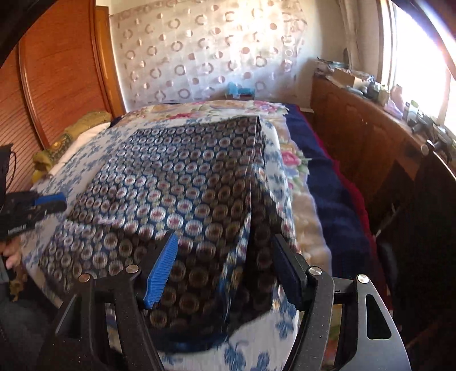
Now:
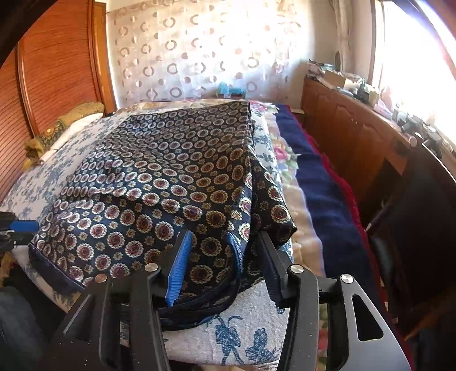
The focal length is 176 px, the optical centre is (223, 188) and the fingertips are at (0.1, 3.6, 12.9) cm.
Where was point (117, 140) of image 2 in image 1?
[122, 159]
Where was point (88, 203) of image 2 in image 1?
[92, 231]
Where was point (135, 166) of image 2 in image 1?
[137, 198]
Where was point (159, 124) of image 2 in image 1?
[166, 140]
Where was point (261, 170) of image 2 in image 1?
[271, 204]
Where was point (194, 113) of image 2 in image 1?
[202, 130]
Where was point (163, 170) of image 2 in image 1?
[162, 199]
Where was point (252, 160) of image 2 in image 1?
[261, 192]
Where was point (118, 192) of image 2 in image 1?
[118, 223]
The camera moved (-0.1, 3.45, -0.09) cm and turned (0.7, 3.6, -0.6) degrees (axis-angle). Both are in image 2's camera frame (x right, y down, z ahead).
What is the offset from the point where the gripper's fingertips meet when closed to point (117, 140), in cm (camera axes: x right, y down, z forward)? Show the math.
In image 1: (122, 159)
Lens distortion: too large to triangulate
Depth by eye ~ 26.4 cm
Right of the camera ~ -18.8 cm
Down from the camera ~ -8.5 cm
From the fingertips = (right, down, depth) - fingertips = (-18.8, -8.5, 26.4) - (0.1, 3.6, 12.9) = (-18.9, -12.1, 13.5) cm
Would closing now pinch that exact spot? no
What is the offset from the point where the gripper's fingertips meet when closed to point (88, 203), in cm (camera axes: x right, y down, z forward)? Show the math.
In image 1: (92, 231)
Lens distortion: too large to triangulate
Depth by eye ~ 15.8 cm
Right of the camera ~ -15.5 cm
Down from the camera ~ 1.7 cm
From the fingertips = (right, down, depth) - fingertips = (-15.5, 1.7, 15.8) - (0.1, 3.6, 12.9) = (-15.6, -1.9, 2.9) cm
Would closing now pinch that exact spot? no
